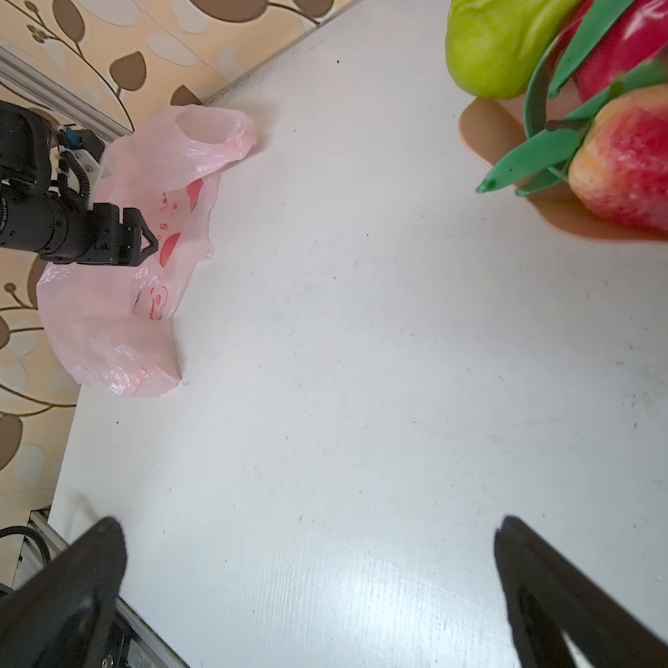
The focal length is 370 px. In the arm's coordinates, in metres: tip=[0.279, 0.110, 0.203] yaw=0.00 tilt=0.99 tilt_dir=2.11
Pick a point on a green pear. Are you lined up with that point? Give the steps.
Green pear: at (499, 33)
Going straight down, the gripper lands at: (492, 502)
Error right in the image ~ 0.061 m
Error up in the image ~ 0.223 m
Image right, in the arm's axes = (cos(yaw), sin(yaw)) = (cos(0.00), sin(0.00)) = (1.000, 0.000)
Image up, in the arm's axes = (-sin(yaw), cos(yaw)) = (0.000, 1.000)
Move = error right * image right + error up * image up = 0.061 * (1.000, 0.000) + 0.223 * (0.000, 1.000) = (0.061, 0.223) m
Goal = tip + move = (0.279, 0.110) + (0.061, 0.223) = (0.340, 0.333) m
Length of the move = sqrt(0.061**2 + 0.223**2) = 0.231 m
Lined up (within 0.02 m)? 0.231 >= 0.02, so no
